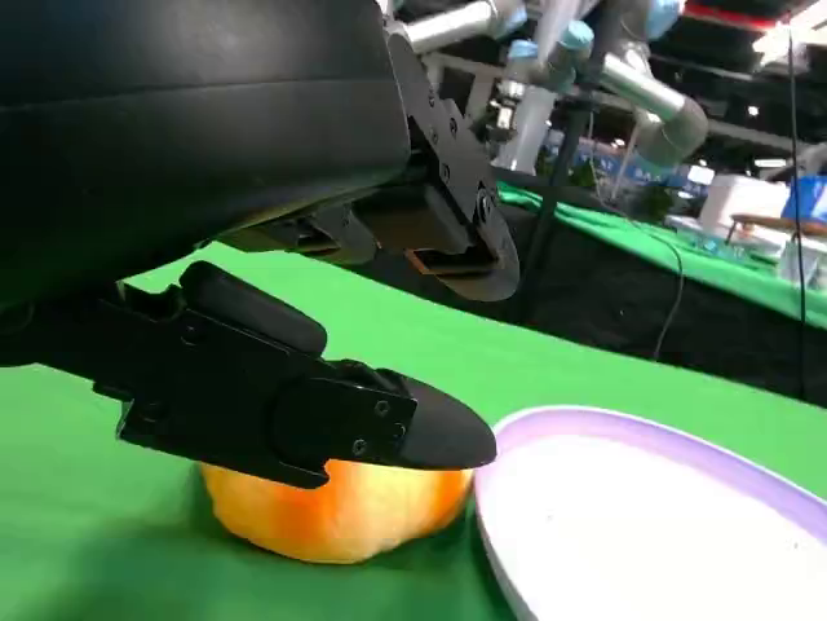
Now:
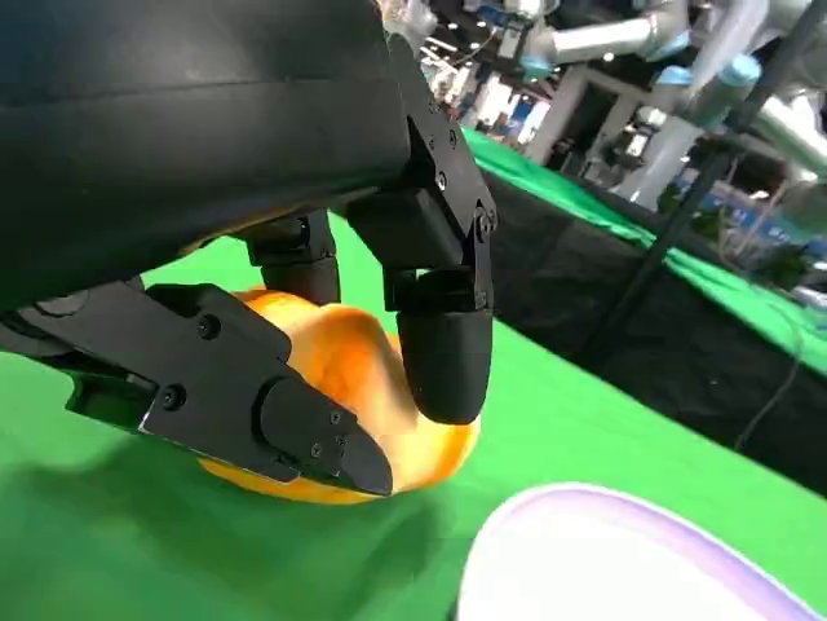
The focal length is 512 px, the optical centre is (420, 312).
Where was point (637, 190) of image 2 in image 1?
[515, 159]
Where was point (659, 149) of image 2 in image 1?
[524, 118]
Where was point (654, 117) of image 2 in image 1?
[514, 89]
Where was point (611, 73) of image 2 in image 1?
[464, 56]
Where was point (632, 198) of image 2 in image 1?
[512, 167]
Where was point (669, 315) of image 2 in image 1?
[571, 262]
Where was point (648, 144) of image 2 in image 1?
[513, 115]
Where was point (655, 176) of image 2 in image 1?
[527, 143]
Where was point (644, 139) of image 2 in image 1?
[509, 111]
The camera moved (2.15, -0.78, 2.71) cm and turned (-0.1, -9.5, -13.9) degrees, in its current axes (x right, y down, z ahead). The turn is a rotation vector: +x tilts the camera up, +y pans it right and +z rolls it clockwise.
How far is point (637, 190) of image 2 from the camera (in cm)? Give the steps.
In image 1: (515, 159)
Lens distortion: small
Corrected for the turn = (515, 159) rotated by (0.1, 9.5, 13.9) degrees = (642, 189)
Disparity in x = 642 - 637 = 5 px, too small to triangulate
Estimated depth: about 149.4 cm
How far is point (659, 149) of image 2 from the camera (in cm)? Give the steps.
In image 1: (524, 118)
Lens distortion: small
Corrected for the turn = (524, 118) rotated by (0.1, 9.5, 13.9) degrees = (663, 149)
Disparity in x = 663 - 659 = 4 px, too small to triangulate
Estimated depth: about 138.2 cm
